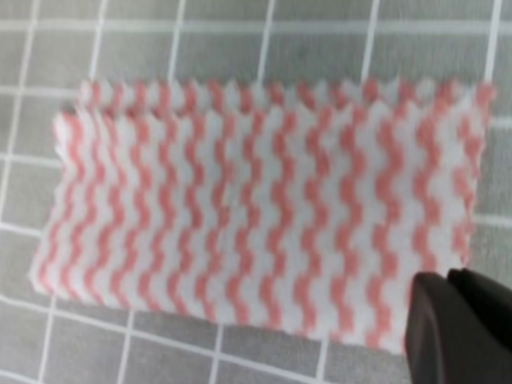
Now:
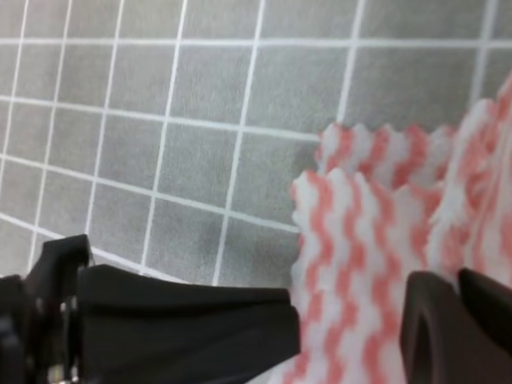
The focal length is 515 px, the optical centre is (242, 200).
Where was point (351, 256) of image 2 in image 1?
[98, 177]
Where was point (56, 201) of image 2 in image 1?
out of view
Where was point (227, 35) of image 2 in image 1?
[9, 17]
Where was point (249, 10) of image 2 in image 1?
out of view
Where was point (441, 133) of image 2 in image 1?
[153, 85]
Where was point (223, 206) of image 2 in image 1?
[6, 153]
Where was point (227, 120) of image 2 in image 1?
[9, 83]
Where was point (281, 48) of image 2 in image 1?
[49, 27]
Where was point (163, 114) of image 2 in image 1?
out of view
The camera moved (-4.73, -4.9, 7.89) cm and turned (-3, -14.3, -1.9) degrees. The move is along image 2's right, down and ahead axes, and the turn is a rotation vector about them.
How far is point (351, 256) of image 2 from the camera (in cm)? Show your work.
In image 1: (98, 177)
Lens distortion: small
Corrected for the turn = (98, 177) rotated by (3, 14.3, 1.9) degrees = (231, 149)
Disparity in x = 231 − 351 = -120 px
Pixels from centre = 231 − 242 = -11 px
Depth = (focal length × move right − pixels from centre × move ahead) / disparity = (515 × (-4.73) − (-11) × 7.89) / (-120) = (-2435.95 − (-86.79)) / (-120) = -2349.16 / (-120) = 19.6 cm
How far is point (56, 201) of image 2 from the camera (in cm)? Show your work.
In image 1: out of view, so can't triangulate
Depth by eye ≈ 31.5 cm
